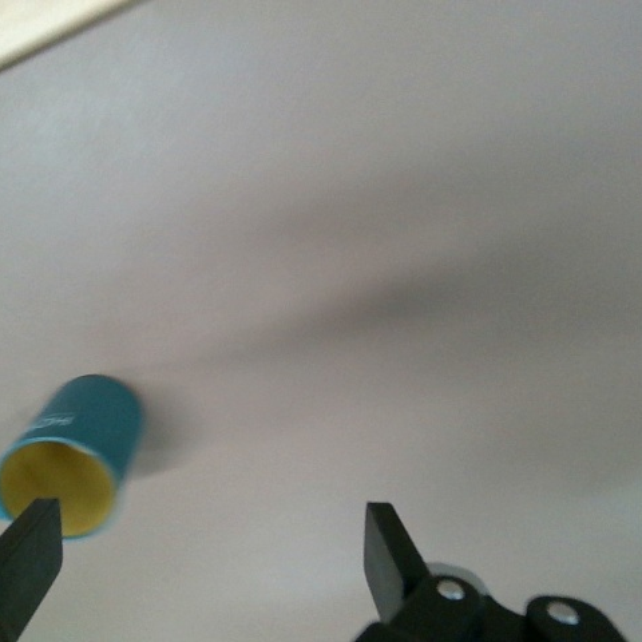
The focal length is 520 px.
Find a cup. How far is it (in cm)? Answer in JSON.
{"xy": [90, 442], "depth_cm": 31.5}
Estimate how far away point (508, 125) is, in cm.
34.5
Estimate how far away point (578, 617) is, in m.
0.093
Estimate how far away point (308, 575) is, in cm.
47.4
